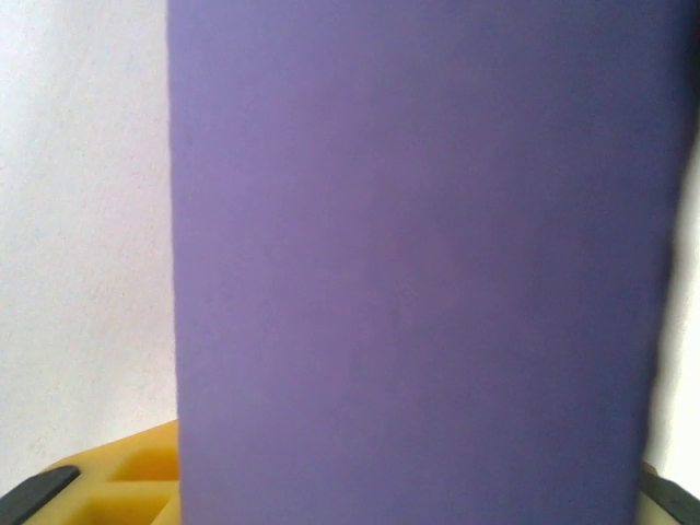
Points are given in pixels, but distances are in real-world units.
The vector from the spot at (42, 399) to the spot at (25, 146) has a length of 3.6 inches.
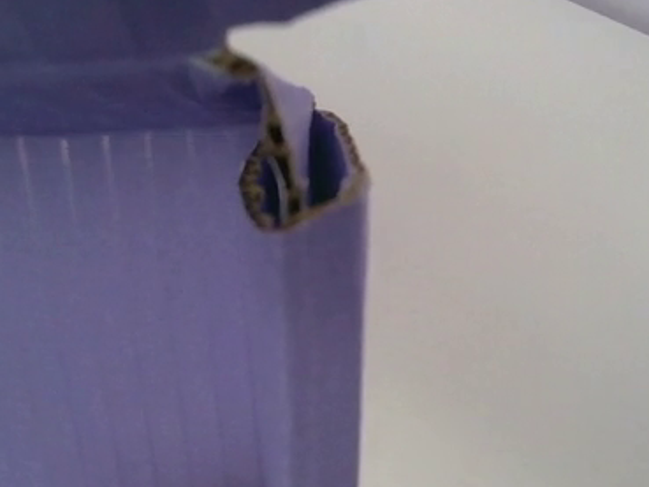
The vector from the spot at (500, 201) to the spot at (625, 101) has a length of 4.8 inches.
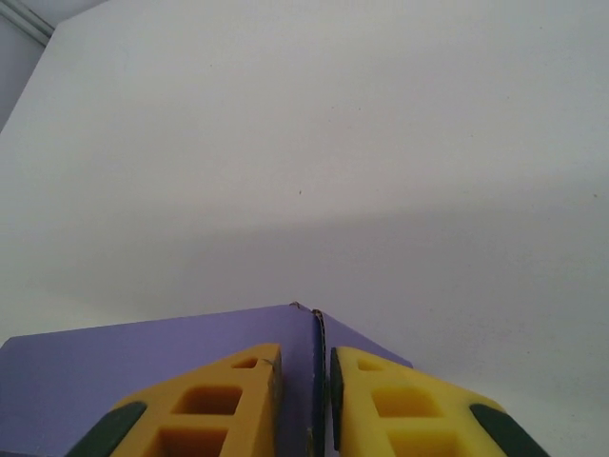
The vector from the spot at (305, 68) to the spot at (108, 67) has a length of 12.4 inches.
